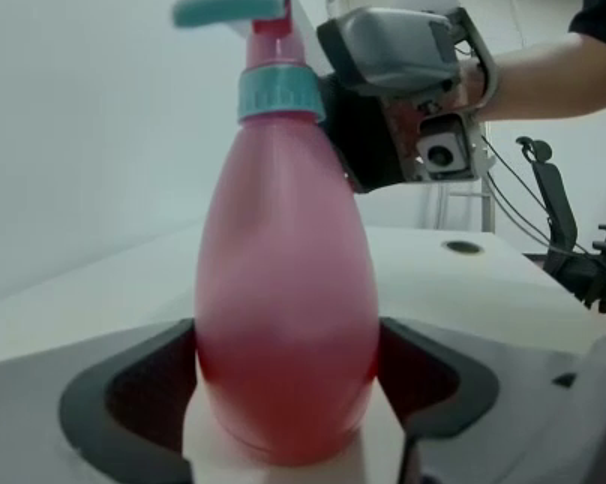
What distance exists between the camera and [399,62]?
0.055 meters

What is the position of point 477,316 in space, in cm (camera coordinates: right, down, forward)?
(15.0, 6.8, 16.8)

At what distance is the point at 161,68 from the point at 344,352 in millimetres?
527

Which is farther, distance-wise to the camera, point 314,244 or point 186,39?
point 186,39

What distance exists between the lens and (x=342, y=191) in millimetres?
86

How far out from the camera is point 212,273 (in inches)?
3.20

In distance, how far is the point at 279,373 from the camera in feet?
0.250

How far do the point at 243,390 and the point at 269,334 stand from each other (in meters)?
0.030

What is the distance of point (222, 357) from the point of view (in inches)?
3.20

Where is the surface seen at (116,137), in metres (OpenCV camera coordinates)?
(-0.304, -0.162, 0.276)

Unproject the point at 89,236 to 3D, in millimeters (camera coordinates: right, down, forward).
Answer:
(-324, 1, 266)

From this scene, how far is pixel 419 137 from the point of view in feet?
0.441

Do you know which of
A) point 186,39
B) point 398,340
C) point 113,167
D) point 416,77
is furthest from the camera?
point 186,39

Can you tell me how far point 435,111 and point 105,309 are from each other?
0.324m

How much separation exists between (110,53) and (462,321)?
573 millimetres

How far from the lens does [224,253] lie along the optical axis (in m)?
0.079

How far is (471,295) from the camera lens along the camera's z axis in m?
0.196

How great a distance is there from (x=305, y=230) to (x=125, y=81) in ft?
1.429

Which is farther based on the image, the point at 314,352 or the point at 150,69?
the point at 150,69

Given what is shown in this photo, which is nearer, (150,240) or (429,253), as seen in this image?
(429,253)

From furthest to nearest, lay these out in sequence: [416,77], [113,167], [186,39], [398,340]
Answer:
[186,39] > [113,167] > [398,340] > [416,77]

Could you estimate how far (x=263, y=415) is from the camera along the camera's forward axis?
0.267 ft

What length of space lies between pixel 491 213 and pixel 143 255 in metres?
1.986
